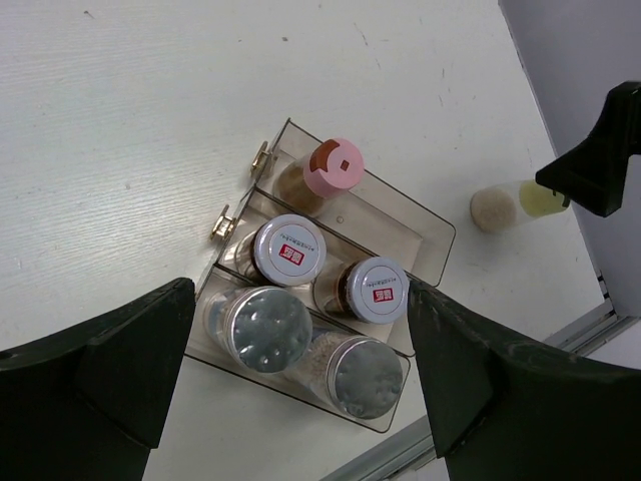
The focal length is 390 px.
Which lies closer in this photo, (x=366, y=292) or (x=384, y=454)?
(x=366, y=292)

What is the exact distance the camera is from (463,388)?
93 mm

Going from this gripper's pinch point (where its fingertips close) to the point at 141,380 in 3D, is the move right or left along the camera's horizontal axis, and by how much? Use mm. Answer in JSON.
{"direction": "left", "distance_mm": 41}

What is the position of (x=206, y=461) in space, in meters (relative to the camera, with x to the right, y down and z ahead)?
(-0.102, 0.209, 0.375)

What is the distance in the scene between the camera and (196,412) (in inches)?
14.87

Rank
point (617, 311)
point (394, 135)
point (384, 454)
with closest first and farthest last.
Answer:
point (384, 454), point (394, 135), point (617, 311)

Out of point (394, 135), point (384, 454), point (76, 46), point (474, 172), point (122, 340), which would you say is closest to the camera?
point (122, 340)

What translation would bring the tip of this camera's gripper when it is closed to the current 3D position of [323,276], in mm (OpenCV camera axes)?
(16, 18, 287)

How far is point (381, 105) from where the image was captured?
0.50 meters

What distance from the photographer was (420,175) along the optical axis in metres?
0.51

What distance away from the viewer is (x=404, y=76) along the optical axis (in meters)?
0.53

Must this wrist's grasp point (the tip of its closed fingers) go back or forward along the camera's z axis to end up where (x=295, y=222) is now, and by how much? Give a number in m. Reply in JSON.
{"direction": "forward", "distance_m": 0.186}

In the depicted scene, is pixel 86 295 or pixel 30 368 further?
pixel 86 295

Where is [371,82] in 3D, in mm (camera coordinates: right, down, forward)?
(75, -208, 503)

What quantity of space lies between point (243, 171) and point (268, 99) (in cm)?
9.3

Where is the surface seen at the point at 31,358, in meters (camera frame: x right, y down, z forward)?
(-0.054, 0.022, 0.074)

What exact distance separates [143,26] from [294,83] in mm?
170

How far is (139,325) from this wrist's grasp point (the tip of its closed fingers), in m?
0.06

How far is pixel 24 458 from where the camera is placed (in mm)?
68

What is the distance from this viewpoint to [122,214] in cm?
37.6

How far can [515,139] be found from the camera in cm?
58.8

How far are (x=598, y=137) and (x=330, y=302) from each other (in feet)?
0.87

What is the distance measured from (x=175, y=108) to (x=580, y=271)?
0.62 metres

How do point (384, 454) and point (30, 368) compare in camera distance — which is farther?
point (384, 454)

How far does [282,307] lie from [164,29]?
13.27 inches

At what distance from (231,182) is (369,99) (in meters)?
0.21

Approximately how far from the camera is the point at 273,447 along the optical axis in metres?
0.40
